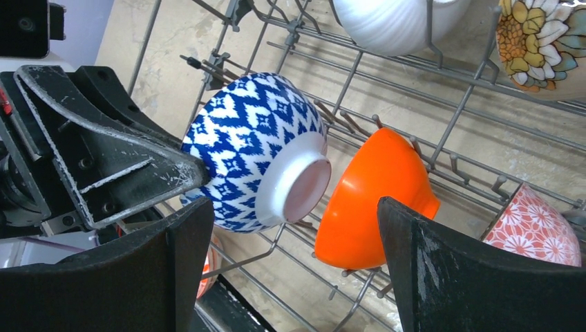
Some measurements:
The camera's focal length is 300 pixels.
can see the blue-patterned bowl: yes
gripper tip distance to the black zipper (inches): not in this picture
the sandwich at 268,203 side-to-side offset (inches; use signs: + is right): not visible
